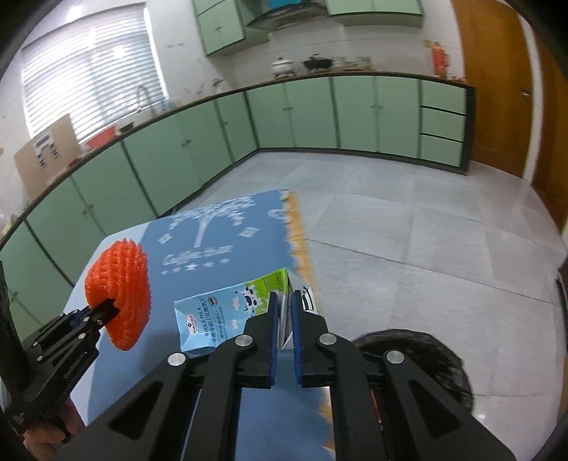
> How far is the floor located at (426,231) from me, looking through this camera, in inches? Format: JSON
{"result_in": 37.8}
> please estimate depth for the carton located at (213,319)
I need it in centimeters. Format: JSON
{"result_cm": 15.8}
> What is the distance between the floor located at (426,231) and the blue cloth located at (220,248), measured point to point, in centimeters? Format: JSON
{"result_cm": 105.0}
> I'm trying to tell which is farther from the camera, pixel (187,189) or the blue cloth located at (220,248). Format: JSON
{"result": "pixel (187,189)"}
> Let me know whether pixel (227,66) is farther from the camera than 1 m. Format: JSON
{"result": true}
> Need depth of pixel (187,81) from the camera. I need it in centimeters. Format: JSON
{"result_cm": 172.3}
